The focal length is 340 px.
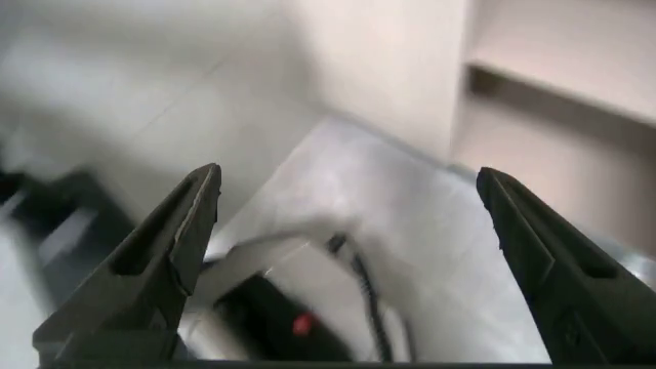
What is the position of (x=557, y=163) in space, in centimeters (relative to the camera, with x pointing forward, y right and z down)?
(68.6, 46.8, -4.2)

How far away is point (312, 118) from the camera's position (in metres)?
0.963

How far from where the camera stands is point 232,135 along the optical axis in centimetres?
80.1

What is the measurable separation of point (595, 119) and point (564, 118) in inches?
2.15

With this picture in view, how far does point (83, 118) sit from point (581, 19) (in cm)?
81.8

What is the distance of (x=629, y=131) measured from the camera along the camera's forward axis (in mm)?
671

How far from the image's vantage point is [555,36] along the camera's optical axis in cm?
50.7

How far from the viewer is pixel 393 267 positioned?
0.811 metres

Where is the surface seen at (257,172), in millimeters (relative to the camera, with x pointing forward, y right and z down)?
(933, -195, -31)

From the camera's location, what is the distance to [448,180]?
0.856 m

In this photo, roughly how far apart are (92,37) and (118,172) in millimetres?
255

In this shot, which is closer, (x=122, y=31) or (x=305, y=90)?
(x=122, y=31)

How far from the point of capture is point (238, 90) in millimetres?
739

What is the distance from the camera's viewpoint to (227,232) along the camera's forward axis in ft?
3.342

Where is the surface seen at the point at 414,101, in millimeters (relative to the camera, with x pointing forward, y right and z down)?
(602, 155, -147)

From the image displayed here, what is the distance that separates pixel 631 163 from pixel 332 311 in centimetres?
63.4

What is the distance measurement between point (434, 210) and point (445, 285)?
183mm

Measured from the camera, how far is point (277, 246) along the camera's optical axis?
632mm

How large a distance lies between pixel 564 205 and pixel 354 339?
48.0cm

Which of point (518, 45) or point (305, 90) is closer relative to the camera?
point (518, 45)
